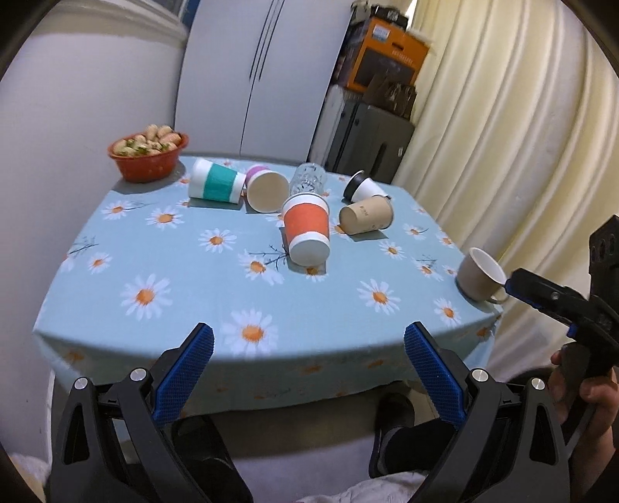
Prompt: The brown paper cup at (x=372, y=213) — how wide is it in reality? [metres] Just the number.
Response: 0.056

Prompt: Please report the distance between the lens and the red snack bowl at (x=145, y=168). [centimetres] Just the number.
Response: 35.2

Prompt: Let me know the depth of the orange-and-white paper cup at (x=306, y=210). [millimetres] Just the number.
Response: 331

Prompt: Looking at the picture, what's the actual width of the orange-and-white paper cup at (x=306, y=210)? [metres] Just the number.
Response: 0.059

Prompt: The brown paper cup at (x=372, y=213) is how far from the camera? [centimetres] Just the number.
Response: 40.9

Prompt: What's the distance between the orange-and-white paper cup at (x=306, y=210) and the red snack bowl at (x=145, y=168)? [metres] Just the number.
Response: 0.326

